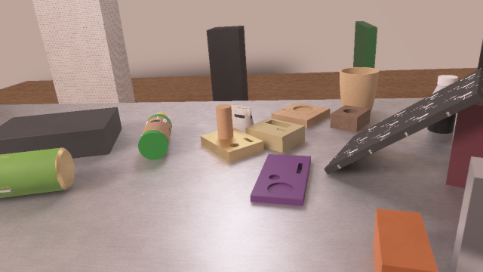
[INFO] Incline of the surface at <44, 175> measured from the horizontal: 79°
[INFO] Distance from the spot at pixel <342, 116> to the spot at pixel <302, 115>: 3.5 inches
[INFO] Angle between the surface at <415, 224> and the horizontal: 0°
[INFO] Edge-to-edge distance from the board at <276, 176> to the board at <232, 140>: 1.4 inches
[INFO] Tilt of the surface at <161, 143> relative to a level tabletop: 90°
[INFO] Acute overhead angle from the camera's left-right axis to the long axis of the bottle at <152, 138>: 83°
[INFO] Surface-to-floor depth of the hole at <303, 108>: 0.2 inches
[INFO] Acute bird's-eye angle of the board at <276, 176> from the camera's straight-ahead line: 16°
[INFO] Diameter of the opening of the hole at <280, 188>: 1.4 inches
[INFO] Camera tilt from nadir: 69°
